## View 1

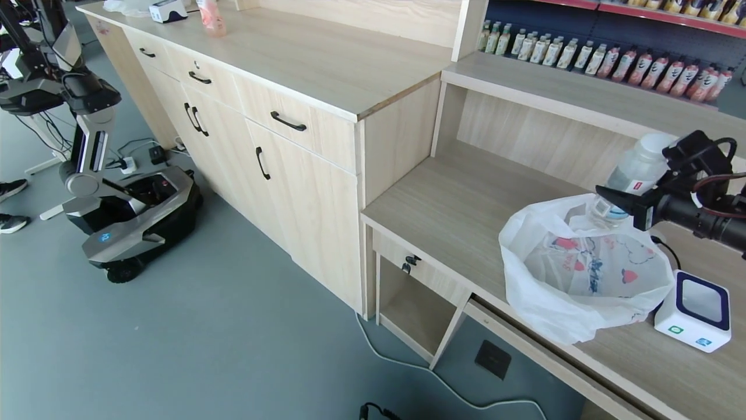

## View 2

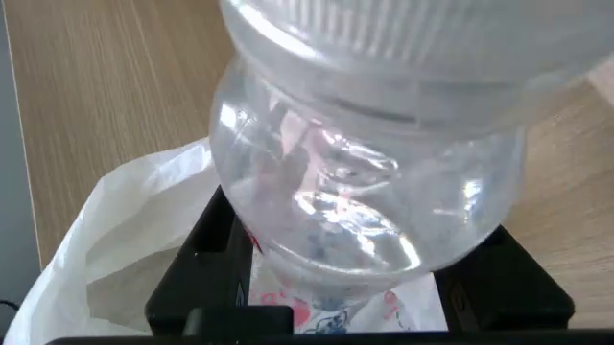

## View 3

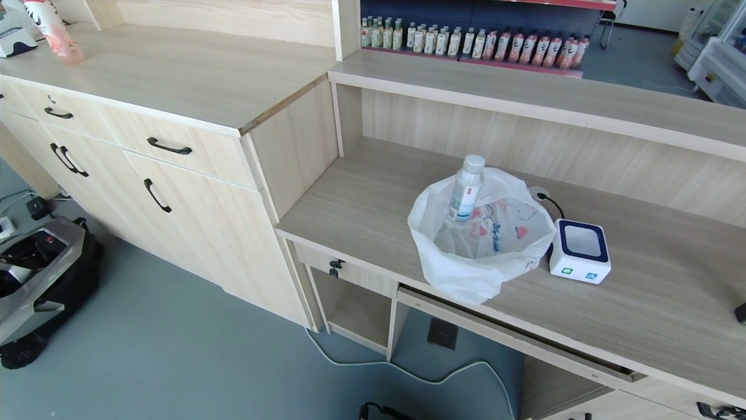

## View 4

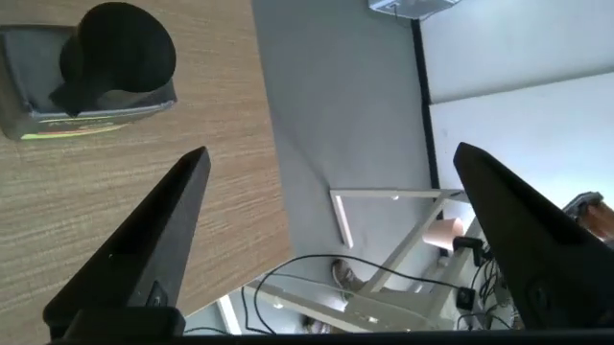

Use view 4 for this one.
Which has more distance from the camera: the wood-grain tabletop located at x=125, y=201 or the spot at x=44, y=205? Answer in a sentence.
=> The wood-grain tabletop located at x=125, y=201 is farther.
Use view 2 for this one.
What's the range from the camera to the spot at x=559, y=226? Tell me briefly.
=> 34.2 cm or so.
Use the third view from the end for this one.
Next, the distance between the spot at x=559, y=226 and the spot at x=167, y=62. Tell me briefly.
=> About 50.6 cm apart.
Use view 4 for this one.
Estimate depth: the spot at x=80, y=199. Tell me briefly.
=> 21.7 cm, roughly.
